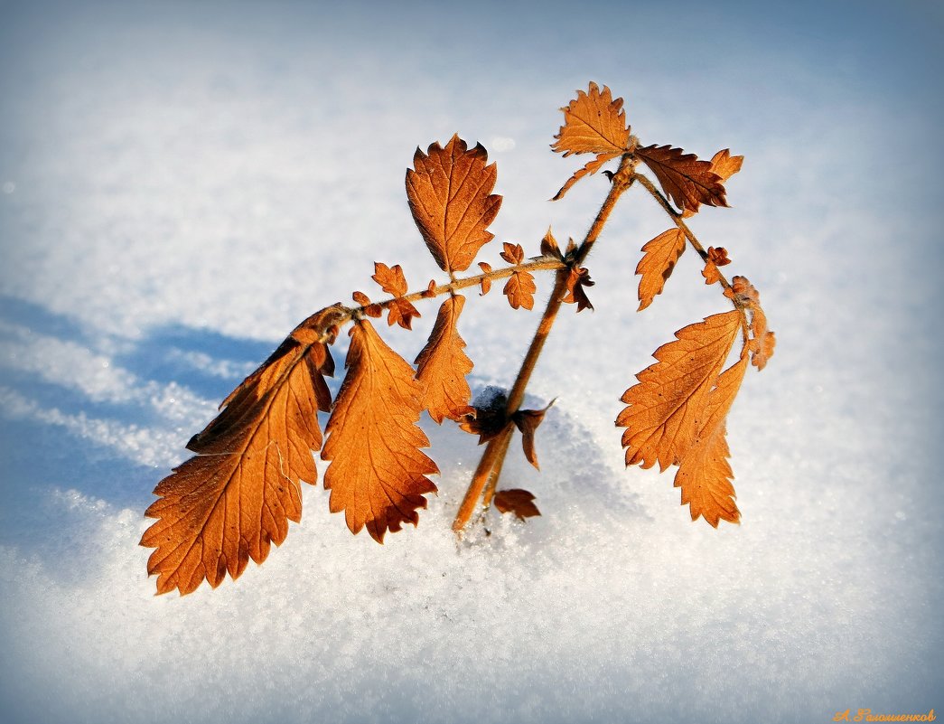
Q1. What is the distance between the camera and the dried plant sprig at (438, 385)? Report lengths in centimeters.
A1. 22.1 cm

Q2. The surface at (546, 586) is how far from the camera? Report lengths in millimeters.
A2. 265 mm

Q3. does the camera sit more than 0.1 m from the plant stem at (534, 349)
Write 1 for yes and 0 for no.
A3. 1

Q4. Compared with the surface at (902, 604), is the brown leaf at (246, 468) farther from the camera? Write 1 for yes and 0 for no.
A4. 0

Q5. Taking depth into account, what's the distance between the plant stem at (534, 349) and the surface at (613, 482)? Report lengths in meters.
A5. 0.074 m

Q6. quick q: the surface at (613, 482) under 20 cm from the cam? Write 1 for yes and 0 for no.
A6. 0

